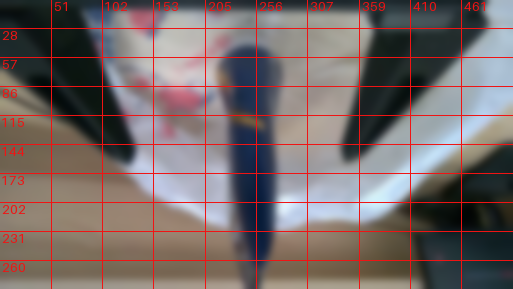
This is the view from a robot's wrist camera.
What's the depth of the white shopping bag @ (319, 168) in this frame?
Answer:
264 mm from the camera.
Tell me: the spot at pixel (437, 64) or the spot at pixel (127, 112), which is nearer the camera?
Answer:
The nearer one is the spot at pixel (437, 64).
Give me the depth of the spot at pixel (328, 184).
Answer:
Roughly 234 mm.
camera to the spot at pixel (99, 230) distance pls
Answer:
It's about 392 mm away.
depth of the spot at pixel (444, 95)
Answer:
165 mm or so.
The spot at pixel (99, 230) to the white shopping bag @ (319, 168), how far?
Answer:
~338 mm
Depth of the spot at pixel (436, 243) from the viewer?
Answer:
Roughly 383 mm from the viewpoint.
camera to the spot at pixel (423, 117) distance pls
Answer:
178 mm or so.
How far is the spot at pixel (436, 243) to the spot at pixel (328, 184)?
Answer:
roughly 270 mm
